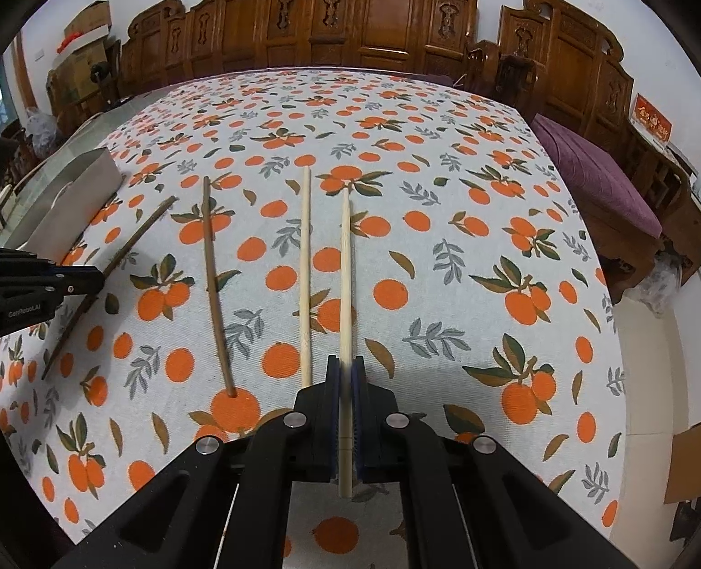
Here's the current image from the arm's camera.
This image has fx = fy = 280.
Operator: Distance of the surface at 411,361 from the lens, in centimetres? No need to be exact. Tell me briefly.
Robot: From where the picture was taken, the surface at 411,361 is about 14 cm away.
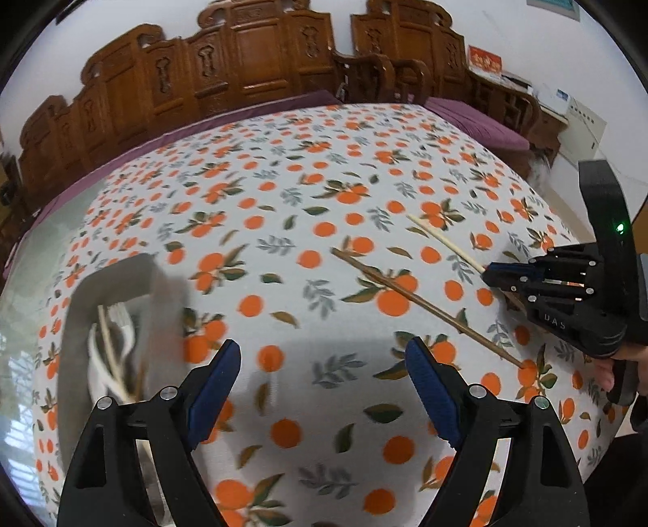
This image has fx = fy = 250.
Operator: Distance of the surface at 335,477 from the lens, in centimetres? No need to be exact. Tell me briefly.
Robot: From where the picture was taken, the surface at 335,477 is about 12 cm away.
